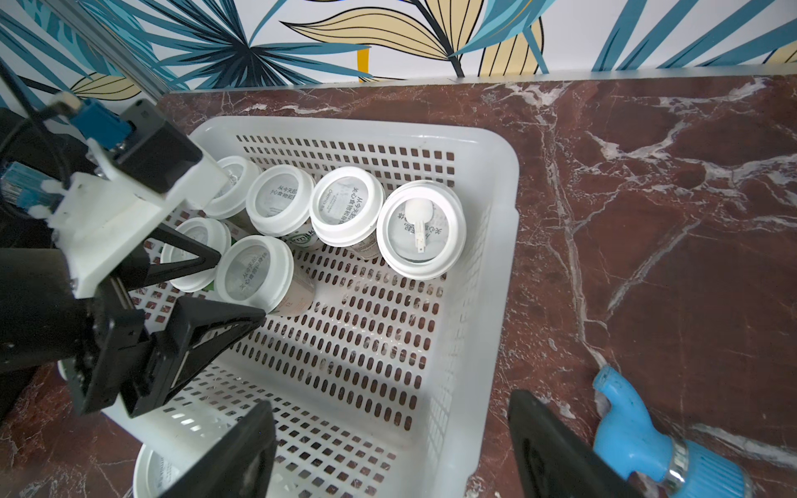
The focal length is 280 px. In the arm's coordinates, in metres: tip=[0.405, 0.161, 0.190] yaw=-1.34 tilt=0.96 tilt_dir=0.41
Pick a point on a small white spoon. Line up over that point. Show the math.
Small white spoon: pixel (417, 224)
Where the gripper would land: (436, 402)
Error right in the picture ≈ -0.003 m
Error up in the picture ≈ 0.120 m
Picture right, in the arm's axes = (cos(yaw), sin(yaw)) = (cos(-1.34), sin(-1.34)) = (0.229, -0.973)
Picture up, in the arm's axes = (-sin(yaw), cos(yaw)) = (0.973, 0.229)
Move = error right × picture right + error up × picture up = -0.003 × (0.229, -0.973) + 0.120 × (0.973, 0.229) = (0.116, 0.030) m
New position = tip + move = (0.405, 0.161) + (0.116, 0.030) = (0.521, 0.191) m
Length of the move = √(0.116² + 0.030²) = 0.120 m
Lined up before moving (within 0.02 m)? 0.120 ≥ 0.02, so no
